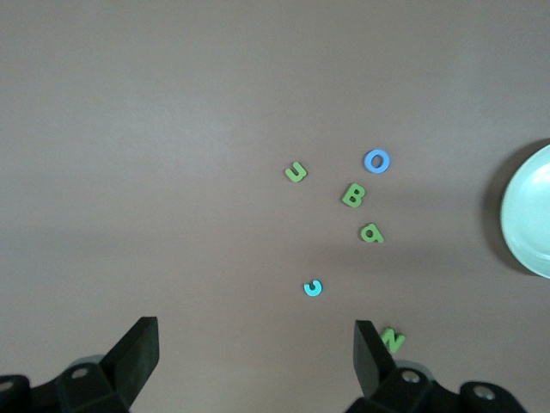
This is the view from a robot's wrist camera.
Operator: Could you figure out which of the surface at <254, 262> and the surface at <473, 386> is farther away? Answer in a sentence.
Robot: I think the surface at <254, 262>.
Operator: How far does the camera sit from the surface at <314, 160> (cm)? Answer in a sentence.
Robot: The depth is 48.4 cm.
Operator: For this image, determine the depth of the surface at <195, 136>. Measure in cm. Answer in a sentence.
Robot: The surface at <195, 136> sits about 48.7 cm away.
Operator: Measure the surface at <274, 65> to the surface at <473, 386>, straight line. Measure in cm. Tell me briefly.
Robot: Just about 45.4 cm.
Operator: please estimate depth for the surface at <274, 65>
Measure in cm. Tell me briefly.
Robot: 46.8 cm.
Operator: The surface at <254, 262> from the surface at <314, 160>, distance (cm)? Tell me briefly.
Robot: Roughly 17.7 cm in a straight line.
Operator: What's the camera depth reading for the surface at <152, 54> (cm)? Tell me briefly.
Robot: Roughly 47.3 cm from the viewpoint.
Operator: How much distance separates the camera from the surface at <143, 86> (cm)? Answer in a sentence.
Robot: It's 48.0 cm away.
